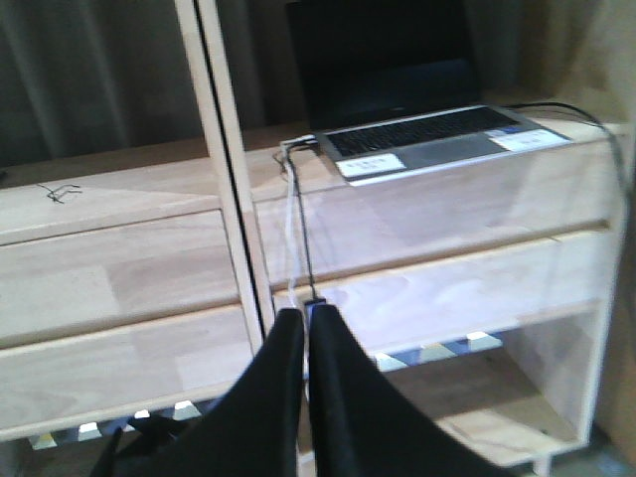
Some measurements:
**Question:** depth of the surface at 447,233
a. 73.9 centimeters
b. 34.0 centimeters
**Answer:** a

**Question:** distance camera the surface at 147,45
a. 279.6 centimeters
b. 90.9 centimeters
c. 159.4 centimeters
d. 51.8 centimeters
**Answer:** b

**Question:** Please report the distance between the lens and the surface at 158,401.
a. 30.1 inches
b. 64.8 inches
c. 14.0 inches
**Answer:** a

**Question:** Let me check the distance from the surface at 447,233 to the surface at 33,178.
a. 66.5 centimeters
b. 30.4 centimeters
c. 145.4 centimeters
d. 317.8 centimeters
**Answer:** a

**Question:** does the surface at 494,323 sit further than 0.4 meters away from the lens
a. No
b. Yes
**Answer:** b

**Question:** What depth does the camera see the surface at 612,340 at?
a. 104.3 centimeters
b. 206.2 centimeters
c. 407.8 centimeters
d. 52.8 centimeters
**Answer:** a

